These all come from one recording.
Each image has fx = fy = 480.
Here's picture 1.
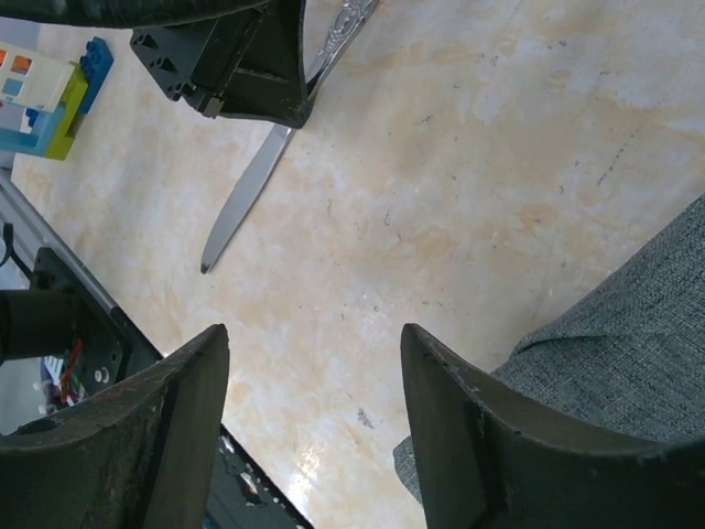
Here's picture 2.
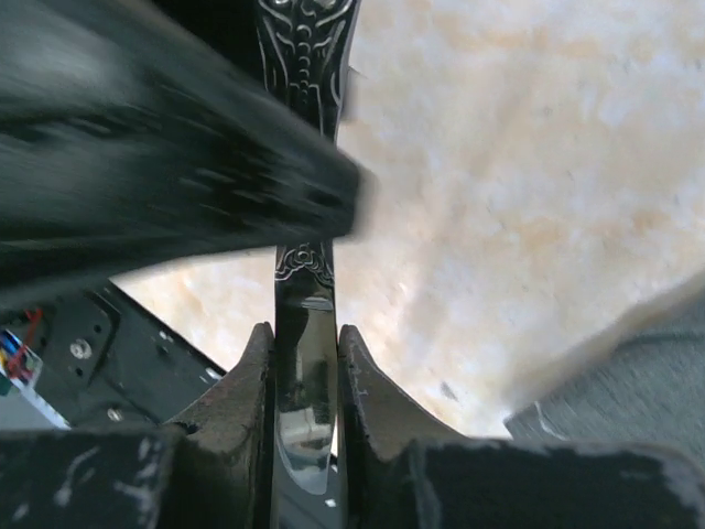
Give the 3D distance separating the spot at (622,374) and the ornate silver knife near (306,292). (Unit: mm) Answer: around 180 millimetres
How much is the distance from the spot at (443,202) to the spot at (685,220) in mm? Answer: around 113 millimetres
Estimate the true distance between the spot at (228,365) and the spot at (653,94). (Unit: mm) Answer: around 281 millimetres
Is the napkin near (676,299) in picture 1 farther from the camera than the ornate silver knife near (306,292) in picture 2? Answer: yep
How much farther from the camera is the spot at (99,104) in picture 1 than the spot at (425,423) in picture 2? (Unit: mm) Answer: 354 millimetres
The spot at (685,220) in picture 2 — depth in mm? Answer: around 231 millimetres
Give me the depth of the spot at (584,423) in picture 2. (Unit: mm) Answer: around 226 millimetres
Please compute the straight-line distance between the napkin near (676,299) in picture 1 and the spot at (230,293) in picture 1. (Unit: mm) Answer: around 249 millimetres
